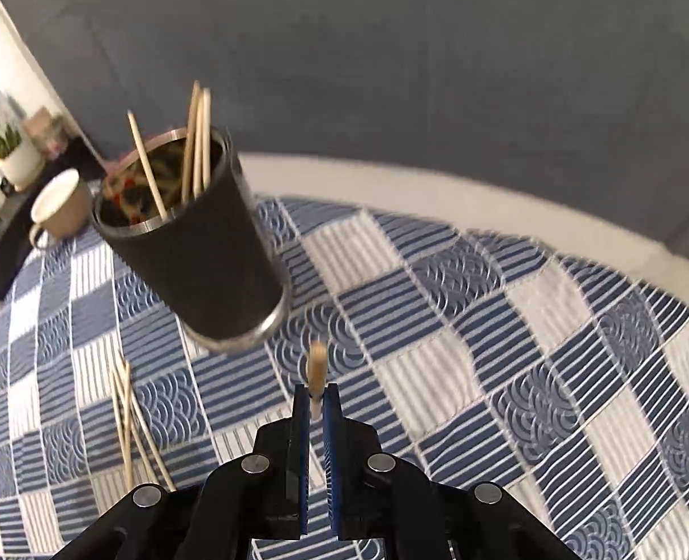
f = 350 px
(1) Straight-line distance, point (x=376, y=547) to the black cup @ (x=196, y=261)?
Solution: 241 mm.
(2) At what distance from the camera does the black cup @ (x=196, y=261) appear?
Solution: 203 mm.
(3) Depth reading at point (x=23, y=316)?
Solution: 343 mm.
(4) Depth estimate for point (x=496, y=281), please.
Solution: 310 mm.
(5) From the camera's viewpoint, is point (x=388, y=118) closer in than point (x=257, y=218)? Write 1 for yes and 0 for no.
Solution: 0
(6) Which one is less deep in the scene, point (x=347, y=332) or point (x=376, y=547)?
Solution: Point (x=376, y=547).
